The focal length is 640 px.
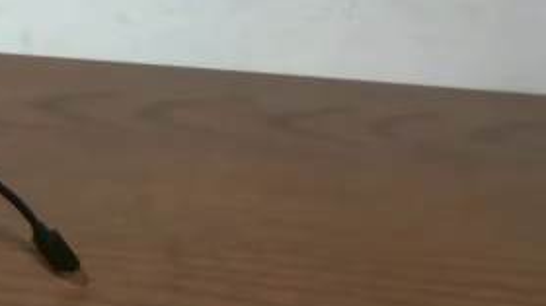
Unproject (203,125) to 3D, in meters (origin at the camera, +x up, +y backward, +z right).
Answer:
(0.022, -0.520, -0.058)

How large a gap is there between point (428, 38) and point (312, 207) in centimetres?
29.5

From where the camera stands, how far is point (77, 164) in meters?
0.435

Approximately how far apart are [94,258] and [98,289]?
0.025 m

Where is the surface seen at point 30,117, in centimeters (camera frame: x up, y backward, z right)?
(2.8, -47.5, -19.0)

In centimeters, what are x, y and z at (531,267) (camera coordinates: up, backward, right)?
(-7.5, -43.9, 16.5)

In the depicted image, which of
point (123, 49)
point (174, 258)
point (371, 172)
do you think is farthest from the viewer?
point (123, 49)

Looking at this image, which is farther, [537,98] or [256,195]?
[537,98]

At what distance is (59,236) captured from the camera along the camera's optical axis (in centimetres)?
33.6

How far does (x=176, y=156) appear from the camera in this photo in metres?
0.470

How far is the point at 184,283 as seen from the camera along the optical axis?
13.95 inches

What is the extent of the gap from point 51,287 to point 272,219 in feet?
0.513

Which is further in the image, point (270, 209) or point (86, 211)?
point (270, 209)

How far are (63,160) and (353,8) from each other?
0.331 meters

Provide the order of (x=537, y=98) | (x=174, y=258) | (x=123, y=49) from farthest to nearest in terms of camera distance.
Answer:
(x=537, y=98)
(x=123, y=49)
(x=174, y=258)

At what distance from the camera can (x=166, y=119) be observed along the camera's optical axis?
20.27 inches

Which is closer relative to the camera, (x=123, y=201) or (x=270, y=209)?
(x=123, y=201)

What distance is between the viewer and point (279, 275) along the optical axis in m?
0.379

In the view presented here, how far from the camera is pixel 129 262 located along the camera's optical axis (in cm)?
36.0

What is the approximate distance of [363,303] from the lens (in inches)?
14.68

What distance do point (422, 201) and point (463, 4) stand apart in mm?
263

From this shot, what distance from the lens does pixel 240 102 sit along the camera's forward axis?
570mm

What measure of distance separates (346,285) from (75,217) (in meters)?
0.170
